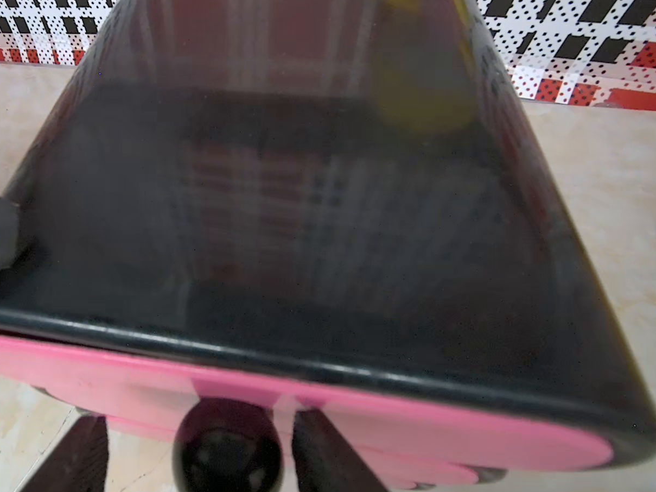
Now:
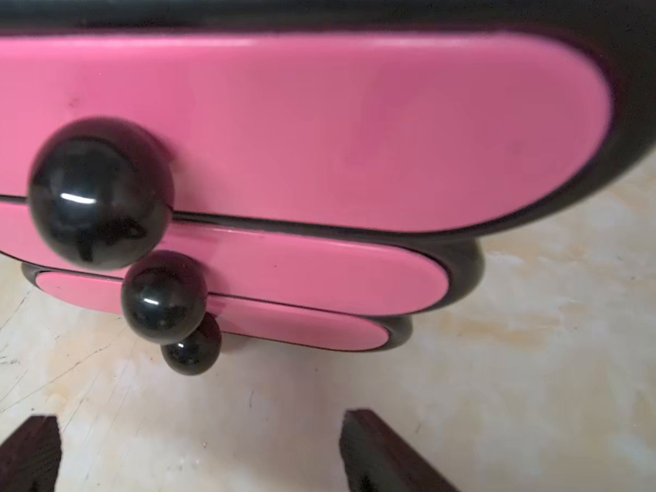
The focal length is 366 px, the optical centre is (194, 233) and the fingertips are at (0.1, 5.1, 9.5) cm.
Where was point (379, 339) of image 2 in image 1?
[414, 486]
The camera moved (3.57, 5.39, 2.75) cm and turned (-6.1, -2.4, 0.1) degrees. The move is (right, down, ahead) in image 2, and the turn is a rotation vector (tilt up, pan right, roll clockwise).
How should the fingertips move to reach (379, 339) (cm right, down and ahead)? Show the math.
Same point in image 1: (414, 486)
Lens distortion: small, but non-square pixels can throw off triangulation
Depth ≈ 16.2 cm
Right of the camera ≈ 8.2 cm
Down from the camera ≈ 4.4 cm
Offset = (right, down, depth) − fingertips = (8.2, 4.4, 16.2) − (0.1, 5.1, 9.5) = (8.1, -0.7, 6.7) cm
Between the fingers? no
